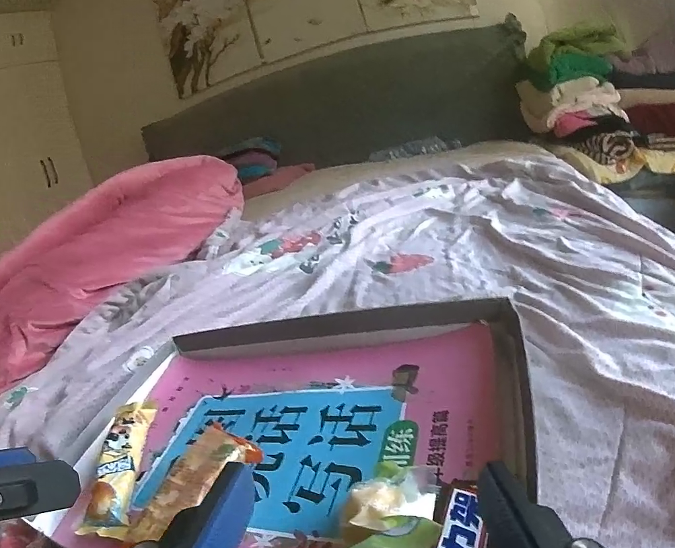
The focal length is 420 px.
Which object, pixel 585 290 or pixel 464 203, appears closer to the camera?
pixel 585 290

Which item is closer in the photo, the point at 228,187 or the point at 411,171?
the point at 411,171

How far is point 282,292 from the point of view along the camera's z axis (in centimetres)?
48.8

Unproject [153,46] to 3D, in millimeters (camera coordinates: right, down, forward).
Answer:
(-1212, -1571, 2245)

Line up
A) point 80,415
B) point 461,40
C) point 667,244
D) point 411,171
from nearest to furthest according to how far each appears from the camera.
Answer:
1. point 80,415
2. point 667,244
3. point 411,171
4. point 461,40

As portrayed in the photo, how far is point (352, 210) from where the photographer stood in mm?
767

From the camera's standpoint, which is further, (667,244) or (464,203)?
(464,203)

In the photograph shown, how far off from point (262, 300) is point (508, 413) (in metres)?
0.336

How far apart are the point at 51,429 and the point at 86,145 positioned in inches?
118.27

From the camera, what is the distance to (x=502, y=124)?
5.873 feet

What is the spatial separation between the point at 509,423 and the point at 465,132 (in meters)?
1.907

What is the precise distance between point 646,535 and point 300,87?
225.0 centimetres

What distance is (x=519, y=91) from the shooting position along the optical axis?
1696 millimetres

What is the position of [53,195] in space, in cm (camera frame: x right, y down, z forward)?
(-194.4, -65.1, 233.9)

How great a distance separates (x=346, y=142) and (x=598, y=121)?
1204mm

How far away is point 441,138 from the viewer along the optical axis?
1888 millimetres

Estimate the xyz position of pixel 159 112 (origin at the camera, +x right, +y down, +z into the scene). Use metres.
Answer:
(-1.151, -1.103, 2.392)

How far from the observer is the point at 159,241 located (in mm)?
852

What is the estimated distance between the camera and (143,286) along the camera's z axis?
25.03 inches

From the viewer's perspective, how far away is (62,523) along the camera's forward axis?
0.668 ft

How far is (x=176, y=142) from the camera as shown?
7.606ft

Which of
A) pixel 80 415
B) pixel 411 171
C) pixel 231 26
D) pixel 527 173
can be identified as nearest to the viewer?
pixel 80 415

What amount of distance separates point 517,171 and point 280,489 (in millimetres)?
771
